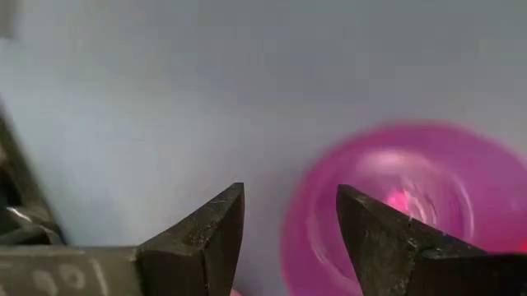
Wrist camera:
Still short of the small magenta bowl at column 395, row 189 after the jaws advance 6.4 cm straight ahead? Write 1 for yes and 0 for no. 0
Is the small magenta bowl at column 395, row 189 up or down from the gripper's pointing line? down
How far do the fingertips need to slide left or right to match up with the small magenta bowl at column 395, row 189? right 6.9 cm
